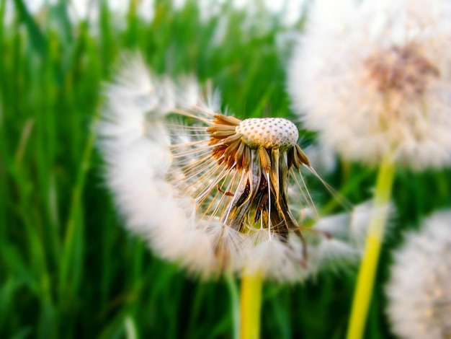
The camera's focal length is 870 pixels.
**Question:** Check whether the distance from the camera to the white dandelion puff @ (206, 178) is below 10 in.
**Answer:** Yes

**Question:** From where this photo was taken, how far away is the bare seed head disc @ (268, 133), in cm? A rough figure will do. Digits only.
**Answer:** 12

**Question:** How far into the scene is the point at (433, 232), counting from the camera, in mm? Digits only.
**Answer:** 195

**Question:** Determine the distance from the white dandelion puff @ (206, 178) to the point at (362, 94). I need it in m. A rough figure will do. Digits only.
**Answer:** 0.06

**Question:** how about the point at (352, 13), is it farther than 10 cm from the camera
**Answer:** Yes

